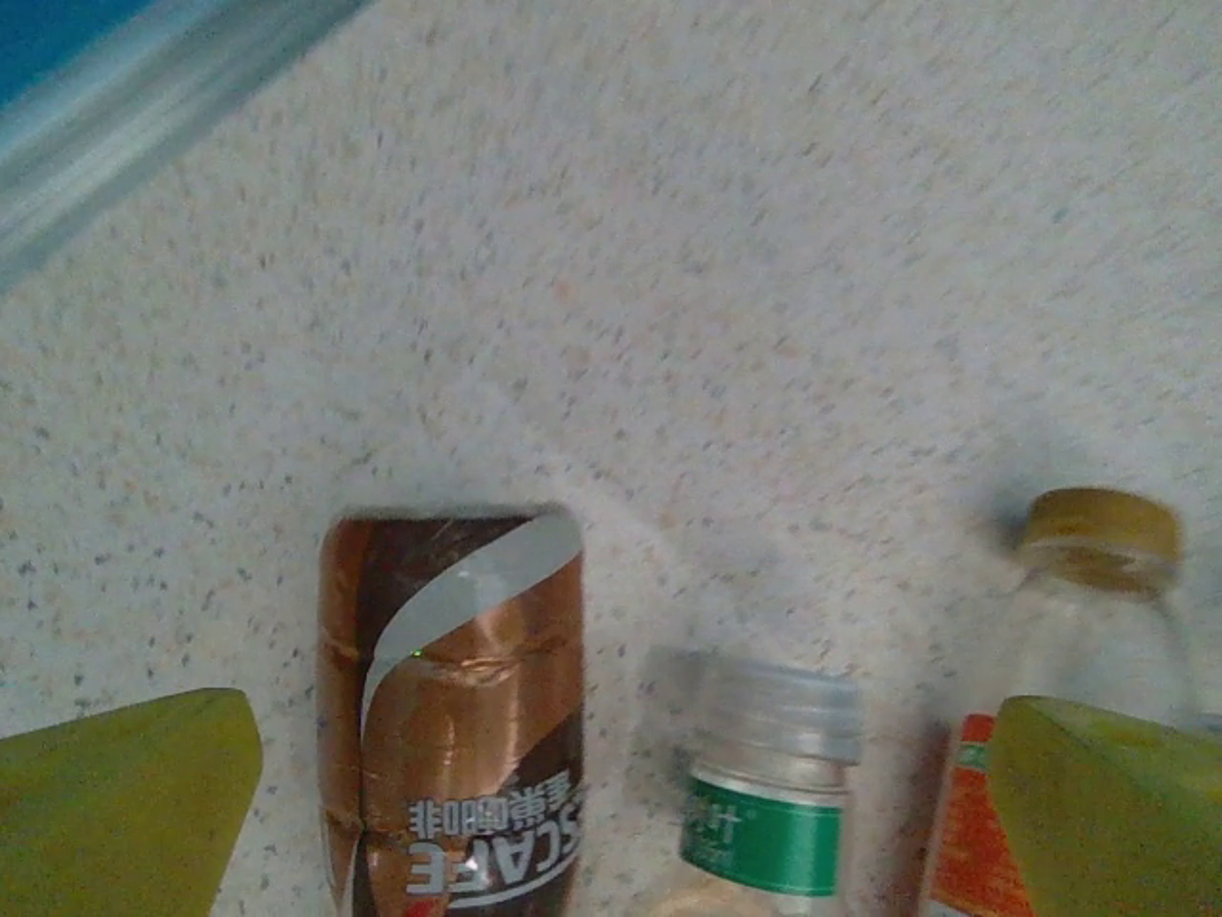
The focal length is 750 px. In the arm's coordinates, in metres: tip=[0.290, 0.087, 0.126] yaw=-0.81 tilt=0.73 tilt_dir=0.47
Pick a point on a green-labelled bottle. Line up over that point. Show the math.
Green-labelled bottle: at (764, 788)
Spot straight below the gripper: (549, 690)
Offset right in the image ≈ 0.051 m
Offset up in the image ≈ -0.023 m
Image right, in the arm's axes = (cos(yaw), sin(yaw)) = (cos(-0.81), sin(-0.81)) = (0.689, -0.724)
Image up, in the arm's axes = (-sin(yaw), cos(yaw)) = (0.724, 0.689)
Move = offset right * image right + offset up * image up = 0.051 * (0.689, -0.724) + (-0.023) * (0.724, 0.689) = (0.018, -0.053) m
Target = tip + move = (0.290, 0.087) + (0.018, -0.053) = (0.308, 0.034) m
Distance to move = sqrt(0.018^2 + (-0.053)^2) = 0.056 m
Lined up to begin with (within 0.02 m)? 0.056 >= 0.02, so no
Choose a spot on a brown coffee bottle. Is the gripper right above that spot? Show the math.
Brown coffee bottle: at (453, 707)
Spot straight below the gripper: (549, 690)
Offset right in the image ≈ -0.019 m
Offset up in the image ≈ -0.003 m
Image right, in the arm's axes = (cos(yaw), sin(yaw)) = (cos(-0.81), sin(-0.81)) = (0.689, -0.724)
Image up, in the arm's axes = (-sin(yaw), cos(yaw)) = (0.724, 0.689)
Move = offset right * image right + offset up * image up = -0.019 * (0.689, -0.724) + (-0.003) * (0.724, 0.689) = (-0.015, 0.012) m
Target = tip + move = (0.290, 0.087) + (-0.015, 0.012) = (0.275, 0.099) m
Distance to move = sqrt((-0.015)^2 + 0.012^2) = 0.019 m
Lined up (within 0.02 m)? 0.019 < 0.02, so yes
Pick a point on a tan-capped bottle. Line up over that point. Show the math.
Tan-capped bottle: at (1095, 560)
Spot straight below the gripper: (549, 690)
Offset right in the image ≈ 0.157 m
Offset up in the image ≈ 0.031 m
Image right, in the arm's axes = (cos(yaw), sin(yaw)) = (cos(-0.81), sin(-0.81)) = (0.689, -0.724)
Image up, in the arm's axes = (-sin(yaw), cos(yaw)) = (0.724, 0.689)
Move = offset right * image right + offset up * image up = 0.157 * (0.689, -0.724) + 0.031 * (0.724, 0.689) = (0.131, -0.092) m
Target = tip + move = (0.290, 0.087) + (0.131, -0.092) = (0.421, -0.005) m
Distance to move = sqrt(0.131^2 + (-0.092)^2) = 0.160 m
Lined up to begin with (within 0.02 m)? 0.160 >= 0.02, so no
